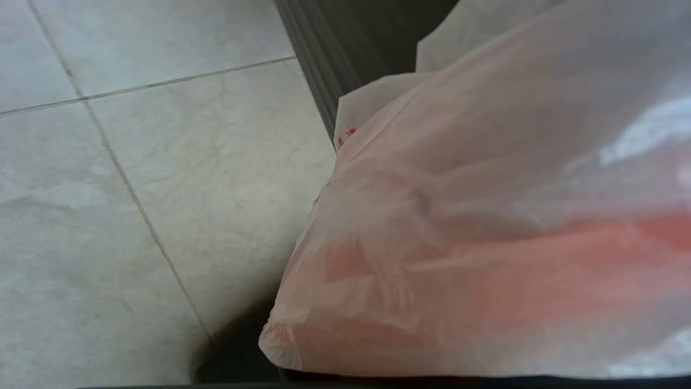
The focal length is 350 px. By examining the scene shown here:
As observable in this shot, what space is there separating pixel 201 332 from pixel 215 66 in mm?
408

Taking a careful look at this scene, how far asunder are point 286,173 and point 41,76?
0.823ft

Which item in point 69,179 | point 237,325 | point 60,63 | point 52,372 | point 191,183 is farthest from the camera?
point 237,325

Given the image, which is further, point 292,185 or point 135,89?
point 292,185

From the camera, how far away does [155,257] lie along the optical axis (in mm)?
427

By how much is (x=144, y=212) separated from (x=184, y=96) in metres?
0.140

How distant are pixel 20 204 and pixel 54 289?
11.8 centimetres

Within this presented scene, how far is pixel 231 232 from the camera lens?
1.514ft

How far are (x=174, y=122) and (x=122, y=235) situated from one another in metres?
0.146

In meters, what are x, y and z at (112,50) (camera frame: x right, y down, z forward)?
(-0.191, -0.119, 0.288)

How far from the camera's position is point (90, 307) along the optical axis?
0.423m

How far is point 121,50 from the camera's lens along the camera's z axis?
0.291 meters

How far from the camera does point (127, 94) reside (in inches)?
12.27

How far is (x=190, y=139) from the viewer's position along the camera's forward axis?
36.5cm

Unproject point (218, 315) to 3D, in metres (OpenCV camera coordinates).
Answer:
(-0.197, 0.185, 0.544)

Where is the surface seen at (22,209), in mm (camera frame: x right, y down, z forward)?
(-297, 13, 324)

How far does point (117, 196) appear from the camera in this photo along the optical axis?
1.182ft

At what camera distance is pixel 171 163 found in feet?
1.211

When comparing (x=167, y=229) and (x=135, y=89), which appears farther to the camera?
(x=167, y=229)

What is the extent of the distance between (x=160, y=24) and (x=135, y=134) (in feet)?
0.340

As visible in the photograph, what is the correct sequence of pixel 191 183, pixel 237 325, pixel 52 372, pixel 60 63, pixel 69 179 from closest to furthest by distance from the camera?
pixel 60 63 < pixel 69 179 < pixel 191 183 < pixel 52 372 < pixel 237 325

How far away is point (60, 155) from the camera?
314mm
